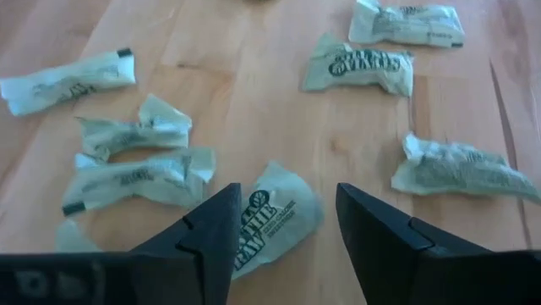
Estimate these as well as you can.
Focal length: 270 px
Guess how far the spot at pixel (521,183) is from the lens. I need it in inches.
4.1 inches
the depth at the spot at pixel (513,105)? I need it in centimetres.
13.3 centimetres
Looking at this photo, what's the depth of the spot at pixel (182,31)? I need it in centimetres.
15.6 centimetres
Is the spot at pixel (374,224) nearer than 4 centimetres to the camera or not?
no
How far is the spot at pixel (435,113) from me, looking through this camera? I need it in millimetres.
132 millimetres
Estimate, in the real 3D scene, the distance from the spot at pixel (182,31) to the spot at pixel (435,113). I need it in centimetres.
14.1 centimetres
